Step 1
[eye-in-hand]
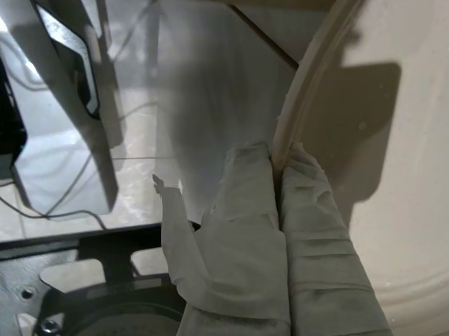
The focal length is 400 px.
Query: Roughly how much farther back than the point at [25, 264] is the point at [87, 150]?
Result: 571 mm.
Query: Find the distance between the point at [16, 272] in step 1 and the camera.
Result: 229 mm.
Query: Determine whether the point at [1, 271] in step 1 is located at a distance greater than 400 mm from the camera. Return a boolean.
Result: False
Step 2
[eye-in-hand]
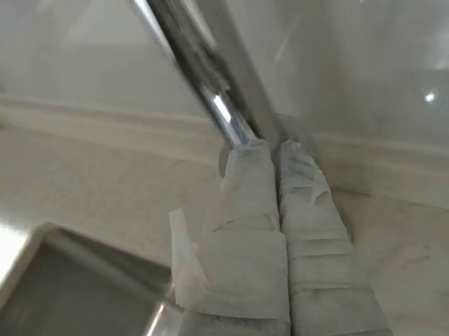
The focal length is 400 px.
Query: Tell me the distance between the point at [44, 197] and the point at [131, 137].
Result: 107 mm.
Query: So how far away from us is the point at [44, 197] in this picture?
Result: 385 mm.
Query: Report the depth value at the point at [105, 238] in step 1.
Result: 242 mm.
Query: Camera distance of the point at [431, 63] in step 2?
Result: 184 mm.
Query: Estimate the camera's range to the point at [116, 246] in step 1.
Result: 242 mm.
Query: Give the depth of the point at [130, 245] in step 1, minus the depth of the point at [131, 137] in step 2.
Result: -115 mm.
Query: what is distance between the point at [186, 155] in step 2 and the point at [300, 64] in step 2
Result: 151 mm.
